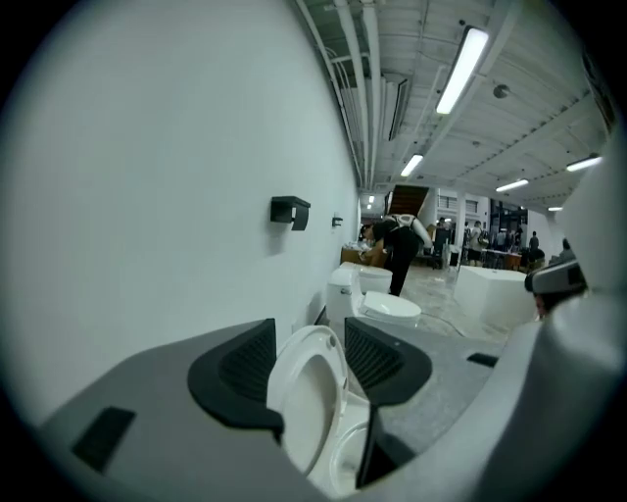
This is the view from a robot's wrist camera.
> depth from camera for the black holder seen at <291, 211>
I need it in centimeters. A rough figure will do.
56 cm.
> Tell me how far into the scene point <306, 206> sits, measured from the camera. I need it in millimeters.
623 mm.
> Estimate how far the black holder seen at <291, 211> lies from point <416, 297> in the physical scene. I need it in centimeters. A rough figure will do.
249 cm.
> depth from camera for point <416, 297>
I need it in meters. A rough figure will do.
2.02 m.
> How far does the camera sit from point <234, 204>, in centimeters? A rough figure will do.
39 cm.
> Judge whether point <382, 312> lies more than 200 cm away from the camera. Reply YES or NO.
NO.
